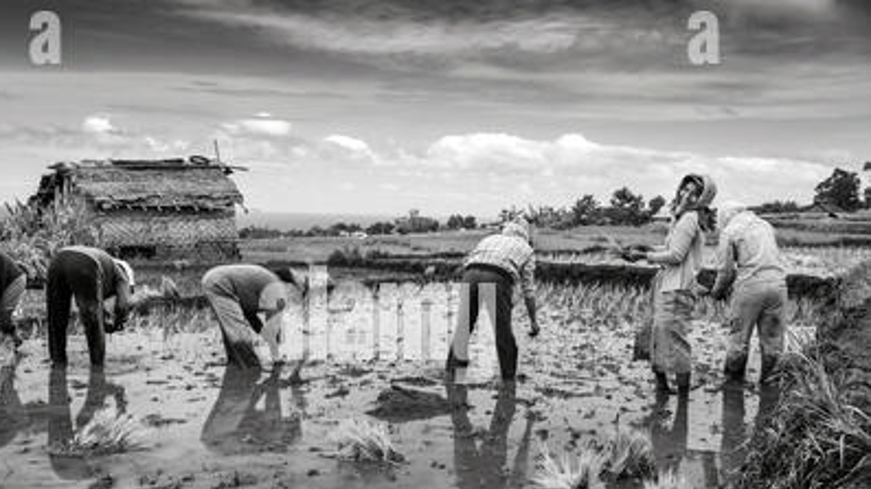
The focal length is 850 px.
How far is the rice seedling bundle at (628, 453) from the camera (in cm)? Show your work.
Edges: (625, 426), (625, 479)
True span ≈ 29.5 cm
Apparent span = 479 - 426 = 53 px
Depth = focal length × true span / apparent span = 850 × 29.5 / 53 = 473.1 cm
